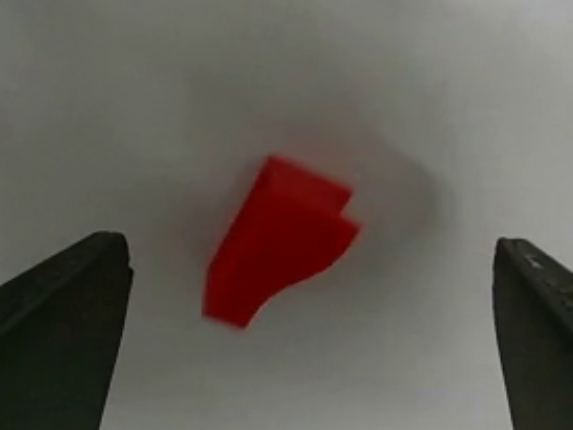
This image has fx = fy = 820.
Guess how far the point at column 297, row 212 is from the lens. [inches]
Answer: Roughly 6.1 inches.
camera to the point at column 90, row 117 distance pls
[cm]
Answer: Depth: 16.0 centimetres.
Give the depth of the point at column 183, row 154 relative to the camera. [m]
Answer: Roughly 0.164 metres.
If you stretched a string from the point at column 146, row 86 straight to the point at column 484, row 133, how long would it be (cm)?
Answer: Around 6.8 centimetres.
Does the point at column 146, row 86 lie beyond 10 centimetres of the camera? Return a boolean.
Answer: true
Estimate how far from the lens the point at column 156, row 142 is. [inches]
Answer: That's 6.4 inches.
